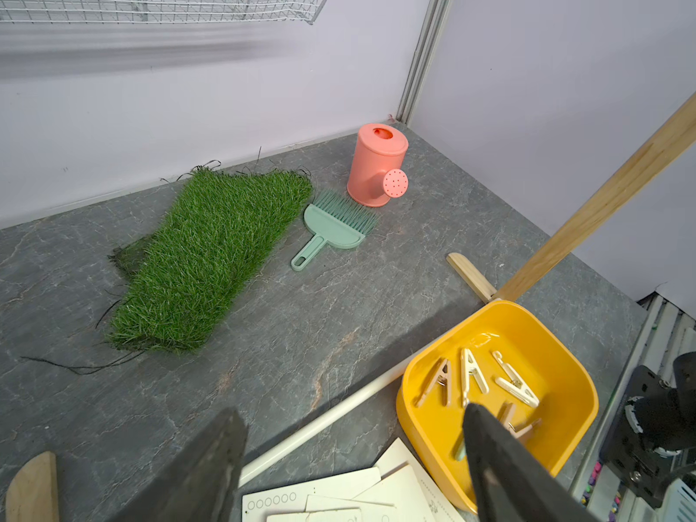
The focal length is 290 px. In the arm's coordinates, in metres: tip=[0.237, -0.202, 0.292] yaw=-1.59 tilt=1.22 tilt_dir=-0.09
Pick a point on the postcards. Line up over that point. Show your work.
Postcards: at (310, 495)
Going straight down, the gripper lands at: (298, 504)
Offset right in the image ≈ 0.012 m
Offset up in the image ≈ 0.007 m
Image right, in the arm's axes = (cos(yaw), sin(yaw)) = (cos(-1.59), sin(-1.59)) = (-0.019, -1.000)
Image up, in the arm's axes = (-sin(yaw), cos(yaw)) = (1.000, -0.019)
Move = offset right × image right + offset up × image up = 0.012 × (-0.019, -1.000) + 0.007 × (1.000, -0.019) = (0.007, -0.012) m
Target = tip + move = (0.237, -0.202) + (0.007, -0.012) = (0.244, -0.214) m
Distance to move = √(0.007² + (-0.012)²) = 0.014 m
Lined up already (within 0.02 m)? 0.014 < 0.02, so yes
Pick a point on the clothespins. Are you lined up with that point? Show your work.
Clothespins: at (474, 370)
Going straight down, the gripper lands at: (298, 504)
Offset right in the image ≈ 0.228 m
Offset up in the image ≈ 0.141 m
Image right, in the arm's axes = (cos(yaw), sin(yaw)) = (cos(-1.59), sin(-1.59)) = (-0.019, -1.000)
Image up, in the arm's axes = (-sin(yaw), cos(yaw)) = (1.000, -0.019)
Move = offset right × image right + offset up × image up = 0.228 × (-0.019, -1.000) + 0.141 × (1.000, -0.019) = (0.137, -0.231) m
Target = tip + move = (0.237, -0.202) + (0.137, -0.231) = (0.374, -0.433) m
Distance to move = √(0.137² + (-0.231)²) = 0.269 m
Lined up (within 0.02 m)? 0.269 ≥ 0.02, so no
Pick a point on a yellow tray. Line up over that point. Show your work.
Yellow tray: at (577, 388)
Going straight down, the gripper lands at: (298, 504)
Offset right in the image ≈ 0.345 m
Offset up in the image ≈ 0.113 m
Image right, in the arm's axes = (cos(yaw), sin(yaw)) = (cos(-1.59), sin(-1.59)) = (-0.019, -1.000)
Image up, in the arm's axes = (-sin(yaw), cos(yaw)) = (1.000, -0.019)
Move = offset right × image right + offset up × image up = 0.345 × (-0.019, -1.000) + 0.113 × (1.000, -0.019) = (0.106, -0.347) m
Target = tip + move = (0.237, -0.202) + (0.106, -0.347) = (0.343, -0.549) m
Distance to move = √(0.106² + (-0.347)²) = 0.363 m
Lined up already (within 0.02 m)? 0.363 ≥ 0.02, so no
